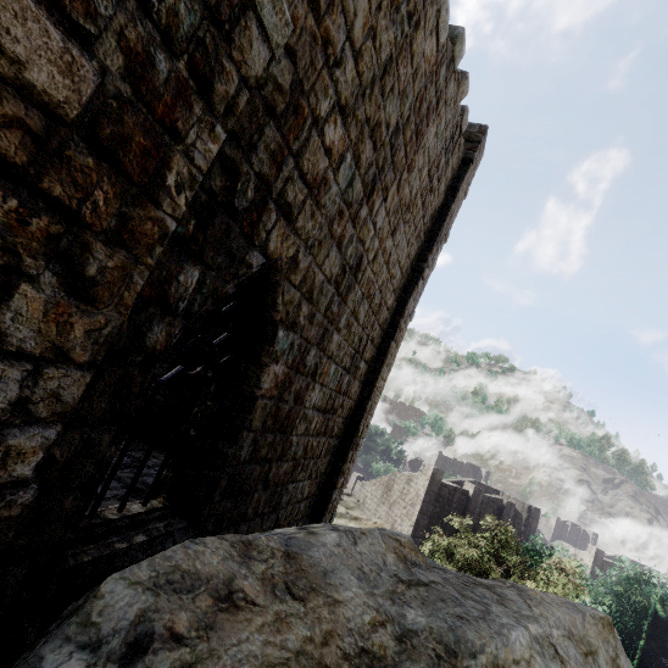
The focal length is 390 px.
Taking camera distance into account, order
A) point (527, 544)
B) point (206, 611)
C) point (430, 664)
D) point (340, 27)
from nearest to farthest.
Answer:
1. point (206, 611)
2. point (430, 664)
3. point (340, 27)
4. point (527, 544)

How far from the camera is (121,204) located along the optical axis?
6.53 feet

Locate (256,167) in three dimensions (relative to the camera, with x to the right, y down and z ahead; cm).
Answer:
(-68, -147, 338)

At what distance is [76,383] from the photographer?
2.16 metres

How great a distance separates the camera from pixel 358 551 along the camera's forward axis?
10.3ft

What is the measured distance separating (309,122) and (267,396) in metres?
3.39

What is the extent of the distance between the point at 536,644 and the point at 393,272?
23.0 ft

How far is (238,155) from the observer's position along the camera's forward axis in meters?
3.12

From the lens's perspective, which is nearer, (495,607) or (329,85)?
(495,607)

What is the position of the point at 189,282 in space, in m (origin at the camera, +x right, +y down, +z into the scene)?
(-1.17, -0.43, 3.17)

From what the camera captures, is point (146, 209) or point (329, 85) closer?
point (146, 209)

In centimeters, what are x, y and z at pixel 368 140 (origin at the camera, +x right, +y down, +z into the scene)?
(48, -267, 526)

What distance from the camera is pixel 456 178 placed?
10.9 metres

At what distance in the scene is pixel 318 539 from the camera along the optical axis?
297 cm

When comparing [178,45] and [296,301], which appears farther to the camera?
[296,301]

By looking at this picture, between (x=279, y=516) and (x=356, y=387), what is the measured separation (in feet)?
10.9

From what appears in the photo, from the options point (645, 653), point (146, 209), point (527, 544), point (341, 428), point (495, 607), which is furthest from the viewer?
point (645, 653)

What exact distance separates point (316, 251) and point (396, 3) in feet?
10.1

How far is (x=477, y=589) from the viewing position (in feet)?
12.0

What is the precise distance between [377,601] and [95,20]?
354cm

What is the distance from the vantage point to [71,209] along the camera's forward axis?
1780mm

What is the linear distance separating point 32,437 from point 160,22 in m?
2.15

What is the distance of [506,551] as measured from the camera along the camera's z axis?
84.2ft
